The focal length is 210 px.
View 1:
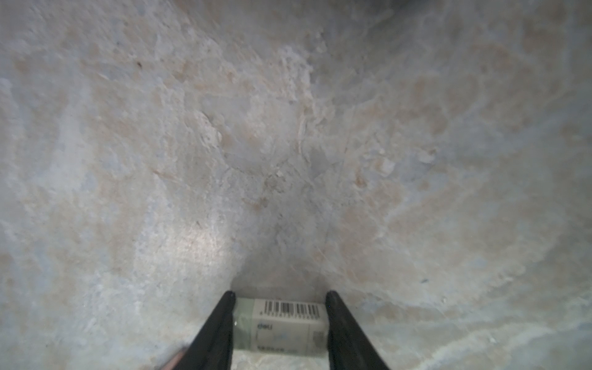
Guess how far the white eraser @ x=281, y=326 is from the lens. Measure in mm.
About 85 mm.

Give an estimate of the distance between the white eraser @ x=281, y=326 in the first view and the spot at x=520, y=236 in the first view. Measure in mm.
The distance is about 110 mm.

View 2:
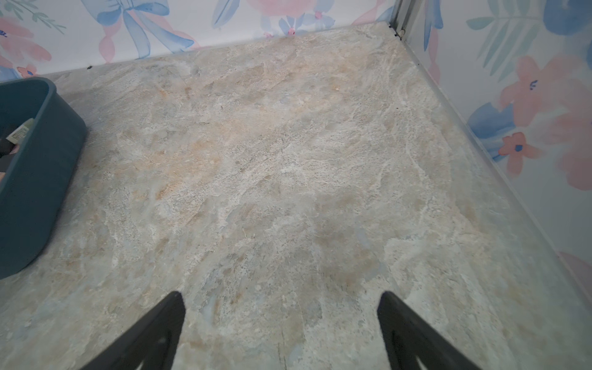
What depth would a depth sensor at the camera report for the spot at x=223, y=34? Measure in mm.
Approximately 421 mm.

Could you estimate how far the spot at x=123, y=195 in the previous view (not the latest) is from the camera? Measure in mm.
Its depth is about 89 mm.

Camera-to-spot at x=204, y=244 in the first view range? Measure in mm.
I'd say 93 mm.

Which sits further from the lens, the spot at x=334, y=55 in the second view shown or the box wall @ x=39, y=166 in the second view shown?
The spot at x=334, y=55 in the second view shown is further.

